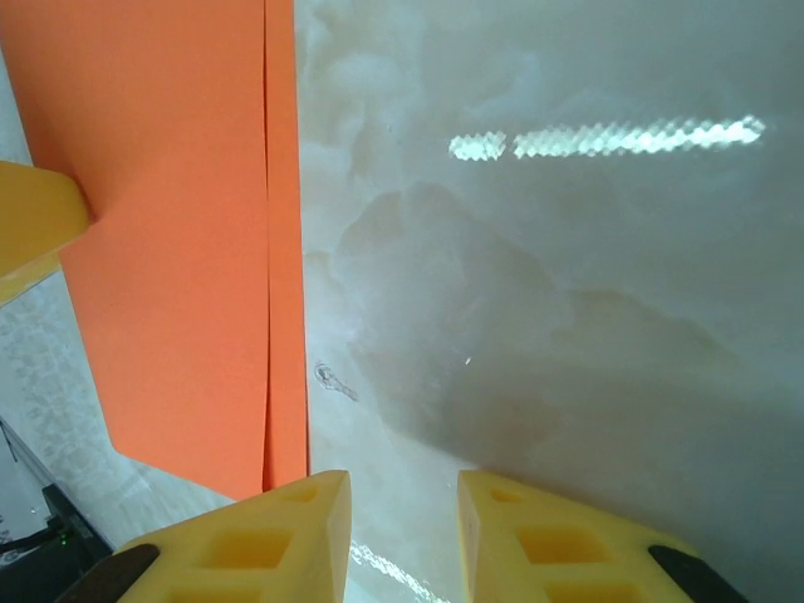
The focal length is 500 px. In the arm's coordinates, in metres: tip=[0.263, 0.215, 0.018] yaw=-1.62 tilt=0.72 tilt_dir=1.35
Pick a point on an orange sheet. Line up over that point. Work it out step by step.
Orange sheet: at (141, 94)
Going straight down, the gripper lands at: (437, 467)
Error right in the image ≈ -0.095 m
Error up in the image ≈ 0.074 m
Image right, in the arm's axes = (cos(yaw), sin(yaw)) = (cos(-1.62), sin(-1.62)) = (-0.049, -0.999)
Image up, in the arm's axes = (-sin(yaw), cos(yaw)) = (0.999, -0.049)
Move = error right × image right + error up × image up = -0.095 × (-0.049, -0.999) + 0.074 × (0.999, -0.049) = (0.079, 0.091) m
Target = tip + move = (0.263, 0.215) + (0.079, 0.091) = (0.342, 0.306) m
Length of the move = √(0.079² + 0.091²) = 0.121 m
Lined up to begin with (within 0.02 m)? 0.121 ≥ 0.02, so no
